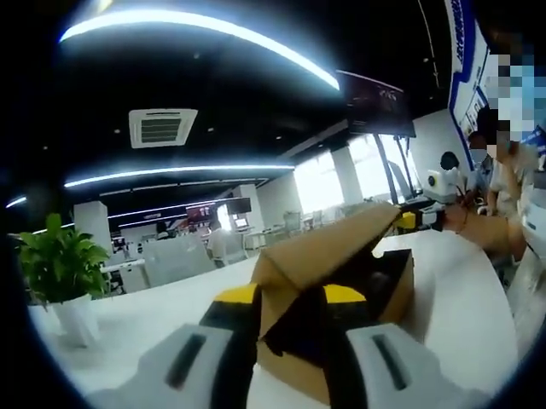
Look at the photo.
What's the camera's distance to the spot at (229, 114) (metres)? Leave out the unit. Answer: 2.473
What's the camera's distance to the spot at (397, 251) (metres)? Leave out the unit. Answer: 0.297
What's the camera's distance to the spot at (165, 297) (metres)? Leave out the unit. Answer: 0.538
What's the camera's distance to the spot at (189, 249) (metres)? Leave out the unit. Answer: 1.055
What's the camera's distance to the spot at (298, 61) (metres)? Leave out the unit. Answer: 1.551
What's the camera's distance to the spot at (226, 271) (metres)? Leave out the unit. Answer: 0.895
